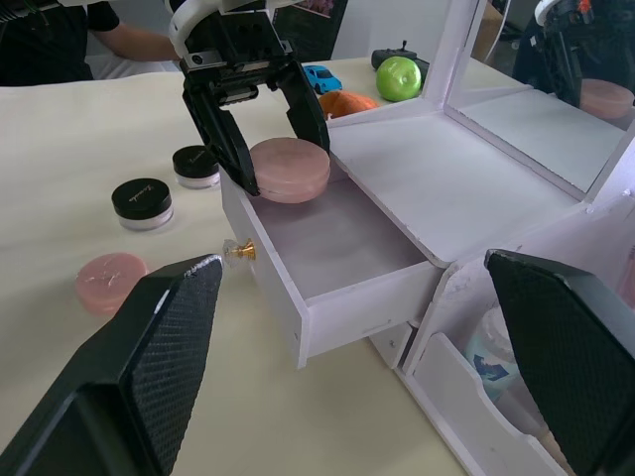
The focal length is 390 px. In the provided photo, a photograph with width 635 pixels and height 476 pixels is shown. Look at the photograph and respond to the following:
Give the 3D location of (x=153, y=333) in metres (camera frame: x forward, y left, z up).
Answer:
(0.063, 0.027, -0.016)

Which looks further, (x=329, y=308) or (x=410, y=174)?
(x=410, y=174)

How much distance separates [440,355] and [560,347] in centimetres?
17.0

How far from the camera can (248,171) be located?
0.236 m

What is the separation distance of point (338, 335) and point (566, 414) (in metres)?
0.146

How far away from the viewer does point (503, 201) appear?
0.805ft

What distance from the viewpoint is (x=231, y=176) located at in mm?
247

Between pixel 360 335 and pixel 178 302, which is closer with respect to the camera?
pixel 178 302

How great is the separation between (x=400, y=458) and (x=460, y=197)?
169mm

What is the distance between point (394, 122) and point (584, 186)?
147 millimetres

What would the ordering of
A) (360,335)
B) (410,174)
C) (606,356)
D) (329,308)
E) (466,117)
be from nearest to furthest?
(606,356) < (329,308) < (360,335) < (410,174) < (466,117)

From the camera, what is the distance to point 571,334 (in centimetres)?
6.9

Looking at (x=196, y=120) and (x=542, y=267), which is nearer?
(x=542, y=267)

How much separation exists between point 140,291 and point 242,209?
17.2 centimetres

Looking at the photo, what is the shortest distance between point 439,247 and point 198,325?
0.515 feet

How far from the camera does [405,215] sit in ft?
0.755

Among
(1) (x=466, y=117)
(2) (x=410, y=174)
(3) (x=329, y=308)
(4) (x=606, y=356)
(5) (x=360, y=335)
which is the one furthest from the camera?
(1) (x=466, y=117)

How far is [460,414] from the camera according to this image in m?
0.227

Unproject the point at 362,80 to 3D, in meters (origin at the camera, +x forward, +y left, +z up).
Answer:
(0.709, -0.080, 0.281)

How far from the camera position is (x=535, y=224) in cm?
22.7

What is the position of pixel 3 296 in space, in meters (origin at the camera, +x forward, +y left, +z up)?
(0.302, 0.249, -0.049)

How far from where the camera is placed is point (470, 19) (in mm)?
281

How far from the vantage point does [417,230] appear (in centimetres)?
22.1
